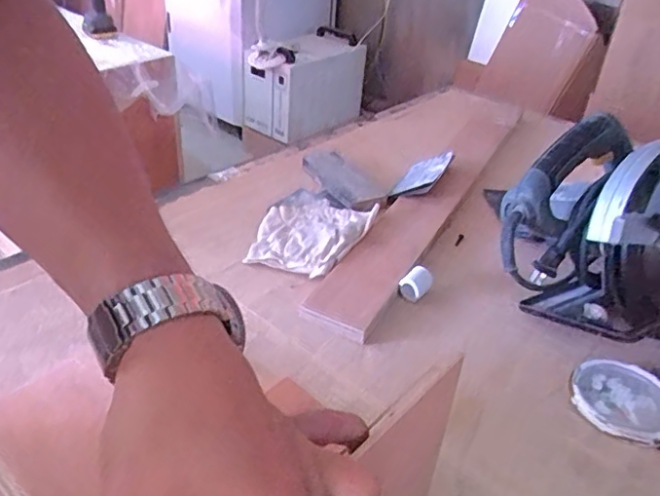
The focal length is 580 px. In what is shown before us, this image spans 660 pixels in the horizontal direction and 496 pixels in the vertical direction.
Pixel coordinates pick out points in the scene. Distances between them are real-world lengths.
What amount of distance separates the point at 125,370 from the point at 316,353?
37.7cm

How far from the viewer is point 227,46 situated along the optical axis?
2049 millimetres

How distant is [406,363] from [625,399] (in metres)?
0.199

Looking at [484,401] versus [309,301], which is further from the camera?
[309,301]

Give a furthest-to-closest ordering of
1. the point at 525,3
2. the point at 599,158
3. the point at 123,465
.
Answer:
the point at 525,3 > the point at 599,158 > the point at 123,465

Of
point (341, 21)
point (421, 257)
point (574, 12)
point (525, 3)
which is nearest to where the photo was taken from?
point (421, 257)

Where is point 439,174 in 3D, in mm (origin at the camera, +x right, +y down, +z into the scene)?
(160, -107, 851)

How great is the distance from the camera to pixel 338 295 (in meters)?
0.633

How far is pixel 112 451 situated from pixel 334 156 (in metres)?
0.735

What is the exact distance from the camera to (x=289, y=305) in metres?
0.633

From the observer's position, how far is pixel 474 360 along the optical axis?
588 millimetres

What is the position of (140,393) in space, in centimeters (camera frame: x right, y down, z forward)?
(-7.5, 5.8, 22.9)

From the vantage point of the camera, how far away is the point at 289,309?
627 millimetres

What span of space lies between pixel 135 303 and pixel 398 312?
0.432 metres

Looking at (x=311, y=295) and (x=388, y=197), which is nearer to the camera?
(x=311, y=295)

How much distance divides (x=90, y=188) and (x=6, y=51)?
0.374 m

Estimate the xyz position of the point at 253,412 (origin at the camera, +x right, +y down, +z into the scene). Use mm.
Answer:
(-33, 70, 248)

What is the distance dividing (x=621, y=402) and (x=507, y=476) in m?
0.140

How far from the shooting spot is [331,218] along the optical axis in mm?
762

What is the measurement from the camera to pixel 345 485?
0.261 metres

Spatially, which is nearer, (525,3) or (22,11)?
(22,11)

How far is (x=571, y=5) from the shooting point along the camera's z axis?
5.201 feet

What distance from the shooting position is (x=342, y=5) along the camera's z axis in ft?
7.451
